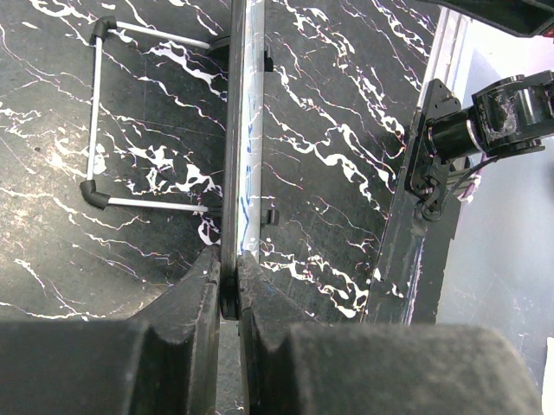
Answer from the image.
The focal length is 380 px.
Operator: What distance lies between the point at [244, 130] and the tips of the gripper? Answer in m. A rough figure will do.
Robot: 0.05 m
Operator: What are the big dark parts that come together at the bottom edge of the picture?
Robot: The gripper's fingers
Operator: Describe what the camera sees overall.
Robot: The camera looks down at a dark, marble-patterned surface with white veins. Black gripper fingers at the bottom meet a thin, dark-edged panel seen nearly edge-on, with a frame of pale rods and black corner pieces to its left. On the right, part of a black mechanical device sits near the surface's edge, with a pale area beyond it.
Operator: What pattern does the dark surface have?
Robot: White marble-like veins
